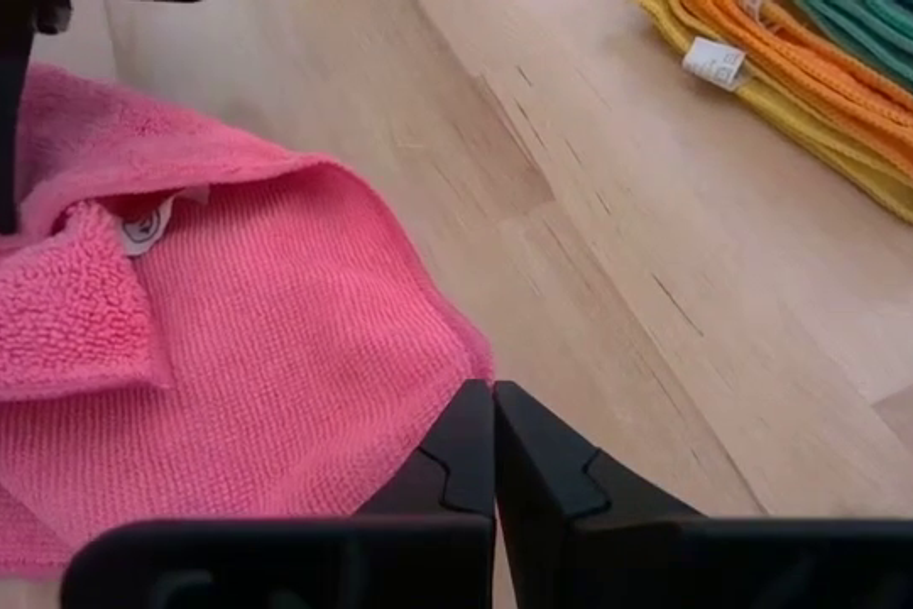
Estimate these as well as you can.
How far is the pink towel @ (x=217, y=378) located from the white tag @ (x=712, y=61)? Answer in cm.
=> 21.2 centimetres
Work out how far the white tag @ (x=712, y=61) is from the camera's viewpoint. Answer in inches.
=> 8.3 inches
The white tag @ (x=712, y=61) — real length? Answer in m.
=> 0.021 metres
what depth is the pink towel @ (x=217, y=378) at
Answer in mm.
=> 157 millimetres
